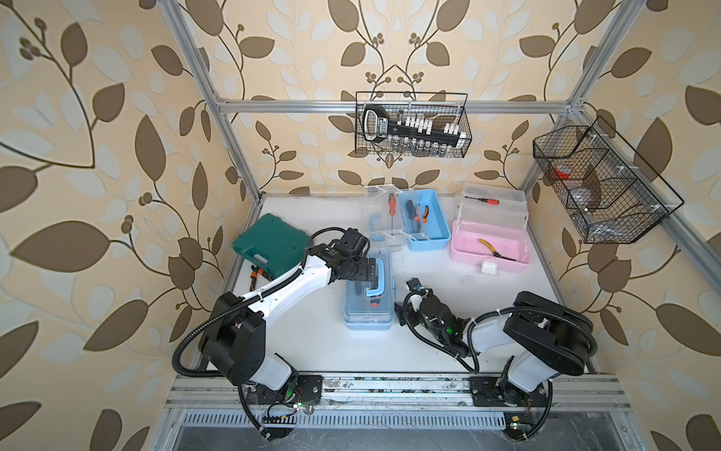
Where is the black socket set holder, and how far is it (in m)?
(377, 127), 0.880 m
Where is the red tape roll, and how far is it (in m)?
(563, 171), 0.820 m
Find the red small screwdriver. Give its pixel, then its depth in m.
(494, 202), 1.042 m
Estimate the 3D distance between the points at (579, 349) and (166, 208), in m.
0.963
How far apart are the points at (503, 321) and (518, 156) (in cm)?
80.0
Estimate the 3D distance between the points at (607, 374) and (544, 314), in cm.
60.0
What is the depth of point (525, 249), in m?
0.972
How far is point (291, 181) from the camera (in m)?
1.202
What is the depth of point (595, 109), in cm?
85.8
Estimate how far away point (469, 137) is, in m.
0.840
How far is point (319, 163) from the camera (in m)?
1.132
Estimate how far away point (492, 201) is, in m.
1.044
